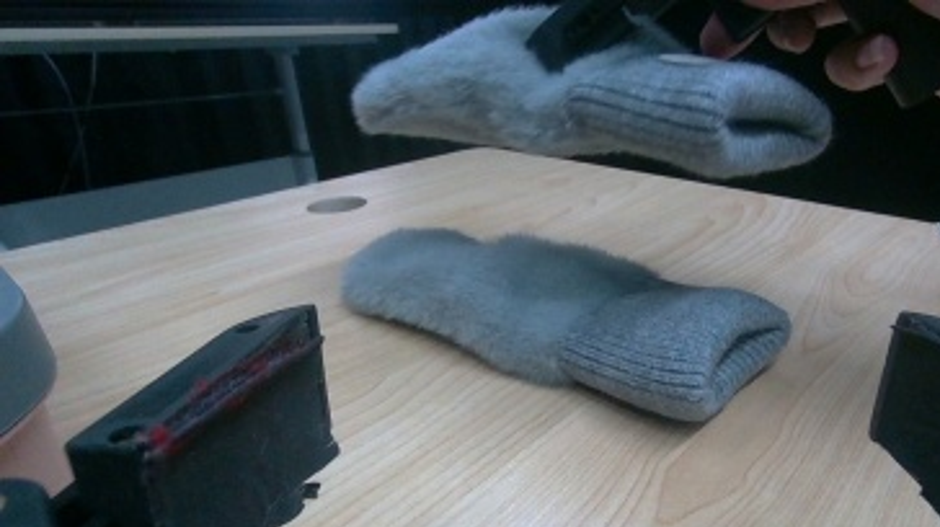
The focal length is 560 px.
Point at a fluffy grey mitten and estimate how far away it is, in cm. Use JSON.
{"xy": [716, 117], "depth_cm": 17.5}
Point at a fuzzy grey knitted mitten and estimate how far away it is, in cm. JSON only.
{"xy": [564, 313], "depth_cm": 23.8}
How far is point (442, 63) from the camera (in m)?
0.24
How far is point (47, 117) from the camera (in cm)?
127.4
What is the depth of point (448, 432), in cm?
20.8
